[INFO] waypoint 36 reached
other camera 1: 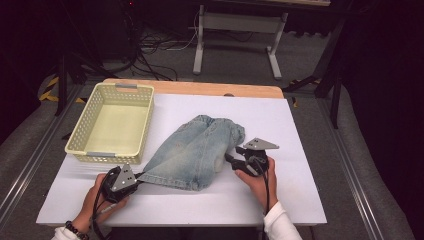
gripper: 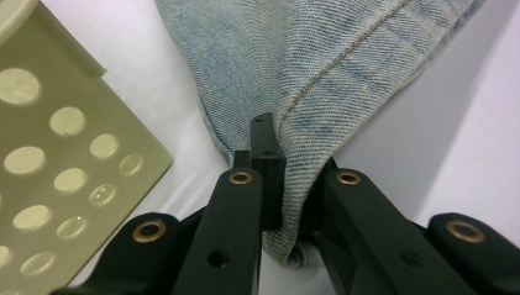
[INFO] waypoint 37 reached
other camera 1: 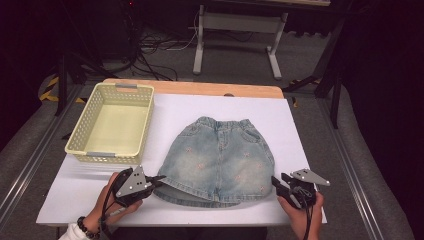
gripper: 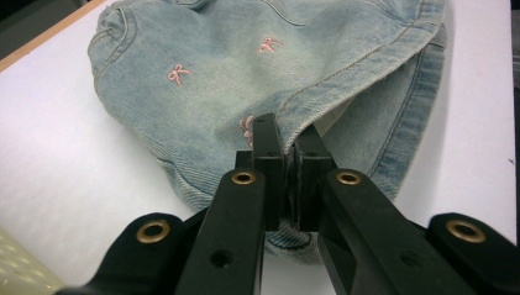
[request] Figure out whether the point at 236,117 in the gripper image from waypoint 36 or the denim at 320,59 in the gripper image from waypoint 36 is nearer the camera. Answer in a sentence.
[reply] Out of the denim at 320,59 in the gripper image from waypoint 36 and the point at 236,117 in the gripper image from waypoint 36, closest to the camera is the denim at 320,59 in the gripper image from waypoint 36.
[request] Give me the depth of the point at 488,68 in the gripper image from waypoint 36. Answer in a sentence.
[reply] The point at 488,68 in the gripper image from waypoint 36 has a depth from the camera of 4.6 inches.
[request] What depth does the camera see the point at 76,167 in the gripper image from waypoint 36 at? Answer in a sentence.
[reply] The camera is separated from the point at 76,167 in the gripper image from waypoint 36 by 3.5 inches.
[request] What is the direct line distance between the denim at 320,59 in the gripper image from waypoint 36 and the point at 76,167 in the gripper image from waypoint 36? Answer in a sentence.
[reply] The distance of the denim at 320,59 in the gripper image from waypoint 36 from the point at 76,167 in the gripper image from waypoint 36 is about 3.6 inches.
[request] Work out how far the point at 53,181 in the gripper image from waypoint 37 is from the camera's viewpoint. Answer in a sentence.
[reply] The distance between the lens and the point at 53,181 in the gripper image from waypoint 37 is 8.0 inches.
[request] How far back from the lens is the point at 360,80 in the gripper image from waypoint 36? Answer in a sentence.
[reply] Measured from the camera, the point at 360,80 in the gripper image from waypoint 36 is 3.5 inches away.
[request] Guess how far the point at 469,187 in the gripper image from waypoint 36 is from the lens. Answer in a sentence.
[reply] The distance between the camera and the point at 469,187 in the gripper image from waypoint 36 comes out to 3.8 inches.
